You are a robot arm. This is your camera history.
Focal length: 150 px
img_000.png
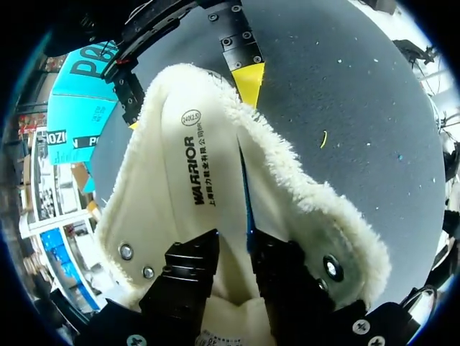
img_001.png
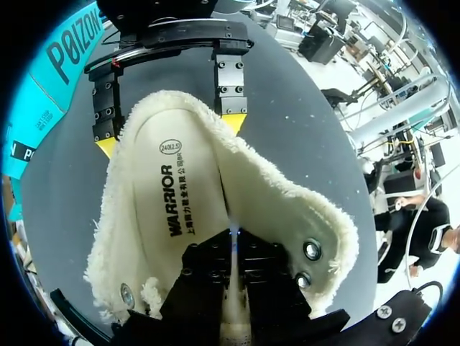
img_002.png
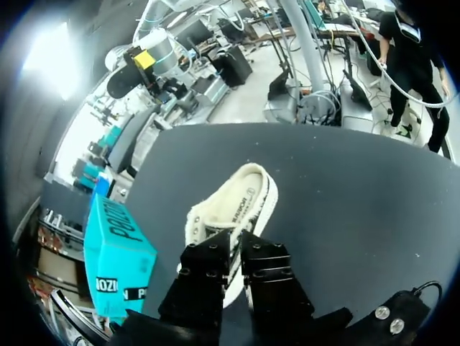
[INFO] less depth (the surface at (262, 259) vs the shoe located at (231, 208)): surface at (262, 259)
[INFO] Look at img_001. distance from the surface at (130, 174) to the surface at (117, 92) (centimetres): 7
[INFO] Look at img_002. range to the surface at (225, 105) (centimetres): 184
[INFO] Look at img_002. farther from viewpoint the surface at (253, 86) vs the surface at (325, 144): surface at (253, 86)
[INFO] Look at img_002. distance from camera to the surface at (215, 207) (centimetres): 23
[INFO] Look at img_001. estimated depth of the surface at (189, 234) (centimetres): 10
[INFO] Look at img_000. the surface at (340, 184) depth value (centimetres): 9
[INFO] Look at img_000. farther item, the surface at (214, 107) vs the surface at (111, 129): surface at (111, 129)
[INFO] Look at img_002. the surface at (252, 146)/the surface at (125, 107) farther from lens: surface at (125, 107)
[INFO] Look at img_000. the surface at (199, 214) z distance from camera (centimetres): 11
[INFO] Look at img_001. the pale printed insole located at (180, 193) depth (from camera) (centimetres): 10
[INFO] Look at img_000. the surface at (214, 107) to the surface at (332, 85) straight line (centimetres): 9
